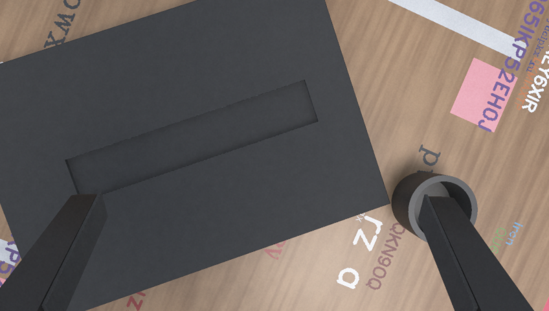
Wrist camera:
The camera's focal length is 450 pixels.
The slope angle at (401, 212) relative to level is 89 degrees.
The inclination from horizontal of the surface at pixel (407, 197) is 89 degrees.
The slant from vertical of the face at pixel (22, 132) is 90 degrees.
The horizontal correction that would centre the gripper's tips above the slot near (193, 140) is 3.8 cm.
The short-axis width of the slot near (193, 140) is 2.4 cm.
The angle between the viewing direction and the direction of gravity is 5 degrees.
